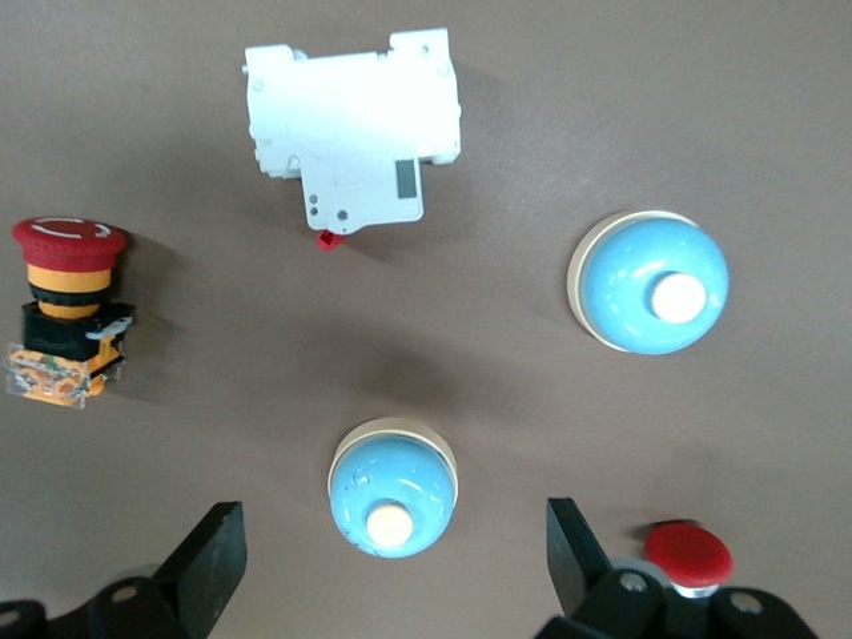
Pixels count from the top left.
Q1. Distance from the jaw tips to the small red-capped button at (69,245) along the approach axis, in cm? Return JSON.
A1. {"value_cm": 4.9}

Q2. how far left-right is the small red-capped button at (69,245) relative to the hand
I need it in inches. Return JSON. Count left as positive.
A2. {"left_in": 5.1}

